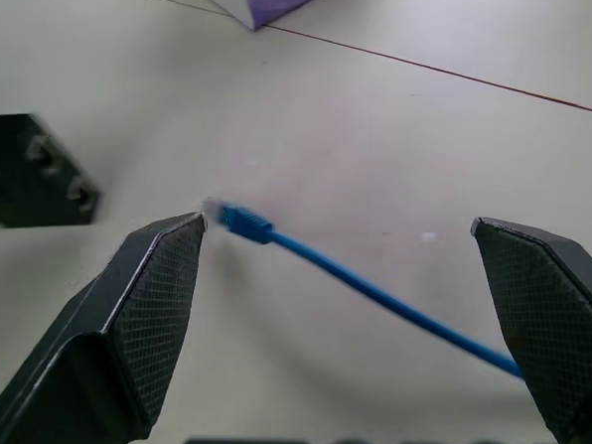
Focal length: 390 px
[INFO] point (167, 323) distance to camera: 7.6 centimeters
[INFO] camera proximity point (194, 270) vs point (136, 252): Point (136, 252)
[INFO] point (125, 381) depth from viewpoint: 6.2 centimeters
